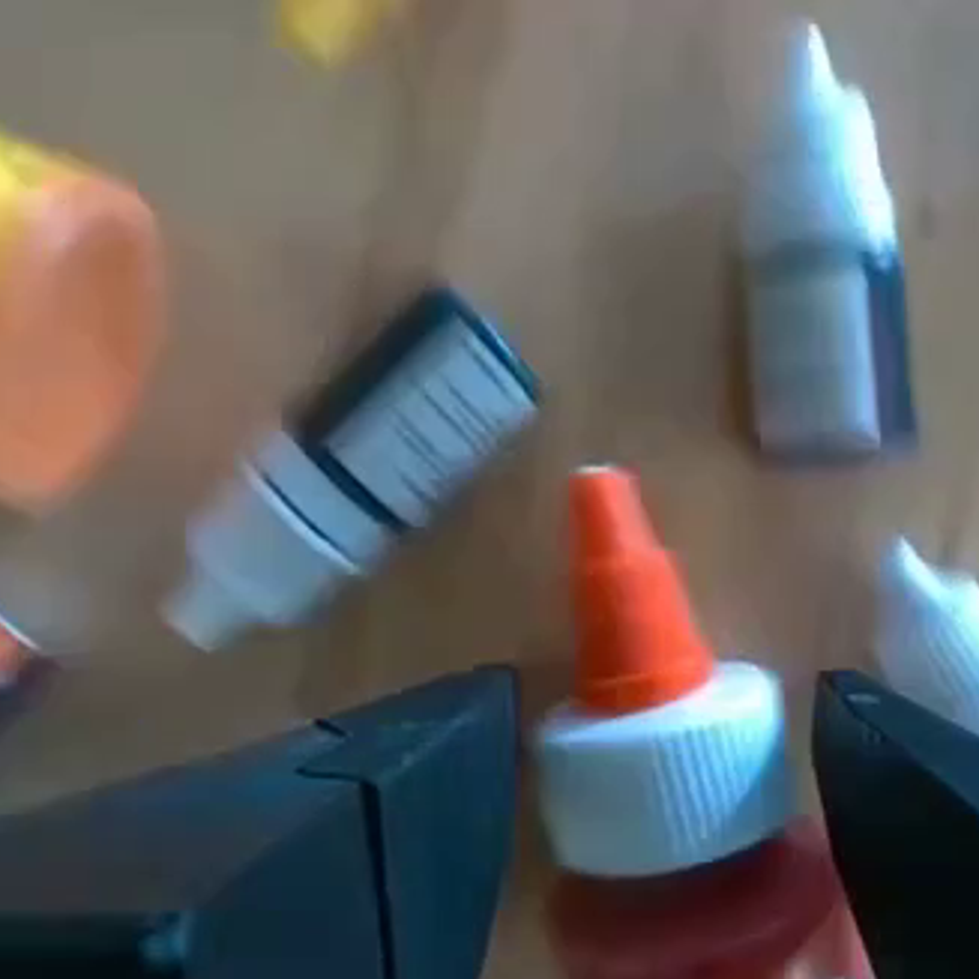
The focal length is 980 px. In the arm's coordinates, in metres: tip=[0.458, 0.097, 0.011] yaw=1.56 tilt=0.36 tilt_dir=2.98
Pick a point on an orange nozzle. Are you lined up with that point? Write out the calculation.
Orange nozzle: at (645, 660)
Spot straight below the gripper: (678, 709)
Error right in the picture ≈ -0.005 m
Error up in the picture ≈ 0.007 m
Picture right, in the arm's axes = (cos(yaw), sin(yaw)) = (cos(1.56), sin(1.56)) = (0.011, 1.000)
Picture up, in the arm's axes = (-sin(yaw), cos(yaw)) = (-1.000, 0.011)
Move = error right · picture right + error up · picture up = -0.005 · (0.011, 1.000) + 0.007 · (-1.000, 0.011) = (-0.007, -0.005) m
Goal = tip + move = (0.458, 0.097) + (-0.007, -0.005) = (0.451, 0.092) m
Distance to move = √((-0.007)² + (-0.005)²) = 0.009 m
Lined up (within 0.02 m)? 0.009 < 0.02, so yes
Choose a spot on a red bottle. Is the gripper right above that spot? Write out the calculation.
Red bottle: at (711, 959)
Spot straight below the gripper: (678, 709)
Error right in the picture ≈ 0.000 m
Error up in the picture ≈ -0.021 m
Picture right, in the arm's axes = (cos(yaw), sin(yaw)) = (cos(1.56), sin(1.56)) = (0.011, 1.000)
Picture up, in the arm's axes = (-sin(yaw), cos(yaw)) = (-1.000, 0.011)
Move = error right · picture right + error up · picture up = 0.000 · (0.011, 1.000) + (-0.021) · (-1.000, 0.011) = (0.021, 0.000) m
Goal = tip + move = (0.458, 0.097) + (0.021, 0.000) = (0.479, 0.097) m
Distance to move = √(0.021² + 0.000²) = 0.021 m
Lined up (within 0.02 m)? 0.021 ≥ 0.02, so no
